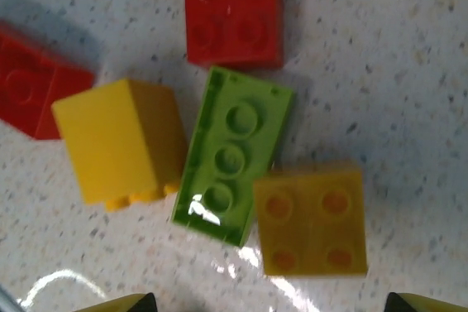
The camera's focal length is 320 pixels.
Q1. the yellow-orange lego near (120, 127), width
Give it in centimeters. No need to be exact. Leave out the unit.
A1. 4

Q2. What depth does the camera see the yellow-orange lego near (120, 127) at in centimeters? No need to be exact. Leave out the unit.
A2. 11

